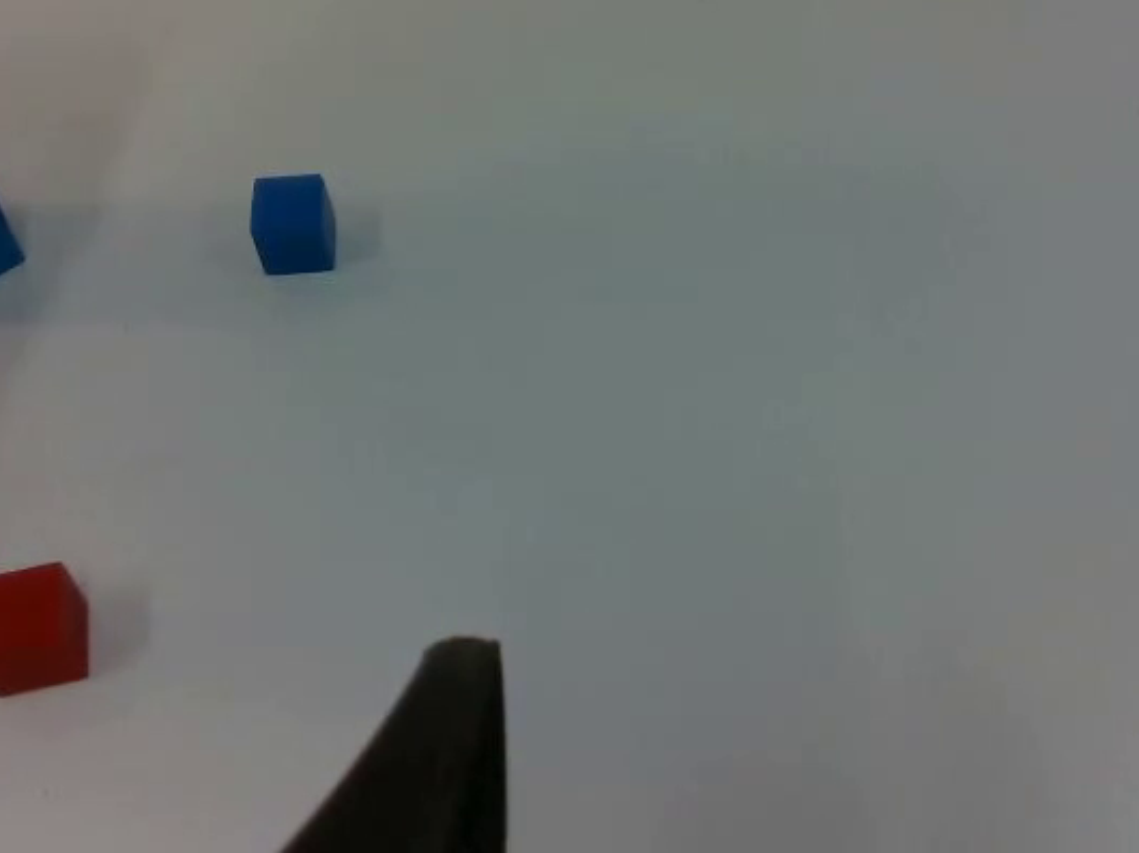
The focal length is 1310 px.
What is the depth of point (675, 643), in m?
0.433
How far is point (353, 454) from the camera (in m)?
0.488
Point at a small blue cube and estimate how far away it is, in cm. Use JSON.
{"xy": [291, 224], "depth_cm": 52.5}
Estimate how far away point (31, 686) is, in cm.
42.7
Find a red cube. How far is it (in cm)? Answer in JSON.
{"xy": [26, 626], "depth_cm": 41.2}
